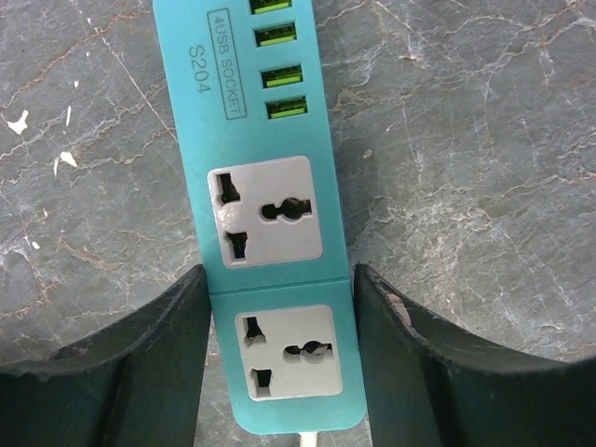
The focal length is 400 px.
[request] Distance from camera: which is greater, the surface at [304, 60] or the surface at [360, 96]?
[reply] the surface at [360, 96]
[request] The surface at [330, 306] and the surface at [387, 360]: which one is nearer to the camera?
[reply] the surface at [387, 360]
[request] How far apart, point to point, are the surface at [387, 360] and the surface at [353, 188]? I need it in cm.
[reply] 7.1 cm
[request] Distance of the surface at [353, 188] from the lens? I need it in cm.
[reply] 15.7 cm
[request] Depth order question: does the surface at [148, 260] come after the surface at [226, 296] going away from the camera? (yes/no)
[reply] yes
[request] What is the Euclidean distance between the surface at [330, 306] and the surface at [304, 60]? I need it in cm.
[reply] 7.9 cm
